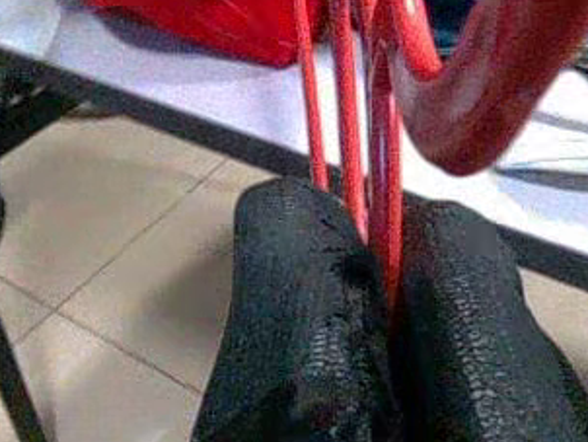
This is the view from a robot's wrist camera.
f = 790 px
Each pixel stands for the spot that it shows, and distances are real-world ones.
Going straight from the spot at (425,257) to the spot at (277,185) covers 1.8 centimetres.
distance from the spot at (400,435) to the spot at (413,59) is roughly 3.0 centimetres
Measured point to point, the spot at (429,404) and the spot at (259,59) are 29.7 centimetres apart.
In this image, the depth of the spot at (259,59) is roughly 34.6 centimetres.
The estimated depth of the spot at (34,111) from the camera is 73.6 centimetres.
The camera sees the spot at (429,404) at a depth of 6.3 centimetres.
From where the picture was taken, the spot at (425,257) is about 7.6 centimetres away.
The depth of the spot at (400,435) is 6.4 centimetres.
